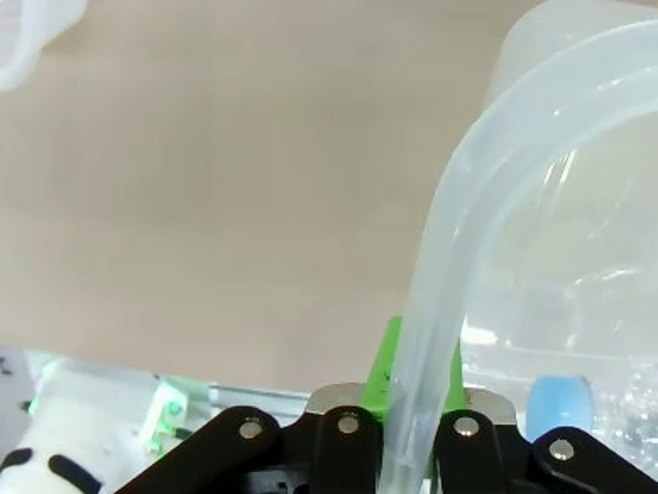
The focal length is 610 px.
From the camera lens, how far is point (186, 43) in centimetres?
35.8

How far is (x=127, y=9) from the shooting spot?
0.351m

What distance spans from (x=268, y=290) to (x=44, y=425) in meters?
0.312

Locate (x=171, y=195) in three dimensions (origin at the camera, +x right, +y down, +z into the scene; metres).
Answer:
(-0.108, -0.034, 0.411)

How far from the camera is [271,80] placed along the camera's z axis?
0.364 m

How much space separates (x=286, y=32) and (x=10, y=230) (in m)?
0.273

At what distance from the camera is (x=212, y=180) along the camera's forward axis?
40.2cm

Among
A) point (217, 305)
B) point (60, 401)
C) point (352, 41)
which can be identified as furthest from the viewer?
point (60, 401)

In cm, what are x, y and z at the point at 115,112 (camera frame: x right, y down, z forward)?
(-14.3, -8.7, 38.7)

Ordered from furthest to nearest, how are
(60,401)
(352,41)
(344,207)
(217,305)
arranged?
(60,401) > (217,305) > (344,207) > (352,41)

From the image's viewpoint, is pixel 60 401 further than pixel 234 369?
Yes

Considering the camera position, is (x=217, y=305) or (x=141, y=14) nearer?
(x=141, y=14)

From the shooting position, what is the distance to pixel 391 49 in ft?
1.136

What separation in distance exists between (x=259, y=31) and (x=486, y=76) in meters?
0.139

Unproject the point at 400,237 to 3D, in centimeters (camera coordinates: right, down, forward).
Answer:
(4.7, -0.6, 40.6)

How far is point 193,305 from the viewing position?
0.455 meters

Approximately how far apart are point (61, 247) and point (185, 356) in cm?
13.0

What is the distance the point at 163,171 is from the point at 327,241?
0.121 m

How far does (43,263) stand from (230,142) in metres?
0.196

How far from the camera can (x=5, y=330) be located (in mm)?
500

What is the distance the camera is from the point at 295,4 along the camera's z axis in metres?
0.340

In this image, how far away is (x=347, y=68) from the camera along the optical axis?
1.166 feet

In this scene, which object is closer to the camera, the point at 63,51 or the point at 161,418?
the point at 63,51
